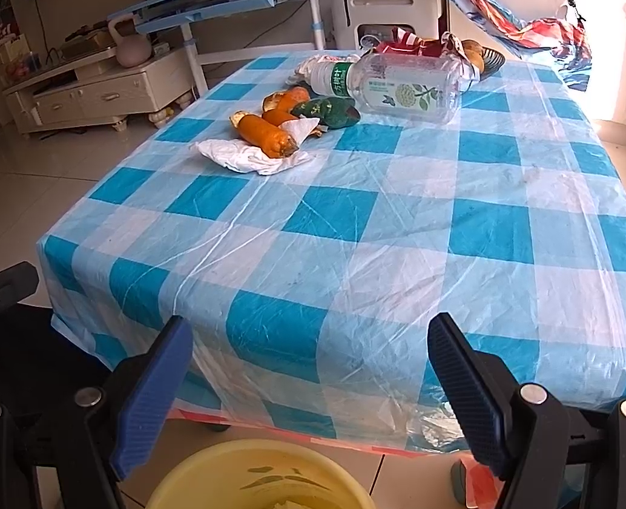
- deeper object, the white tissue at [249, 158] vs the blue checked table at [370, 243]: the white tissue
- camera proximity the TV cabinet at [92, 92] vs the green wrapper at [330, 110]: the green wrapper
- nearer of pixel [358, 187] and pixel [85, 342]: pixel [358, 187]
- farther of pixel [84, 316] and pixel [453, 370]: pixel [84, 316]
- which nearer pixel [156, 62] vs the yellow trash bin at [189, 496]: the yellow trash bin at [189, 496]
- camera-to-pixel [614, 285] distance: 6.5 inches
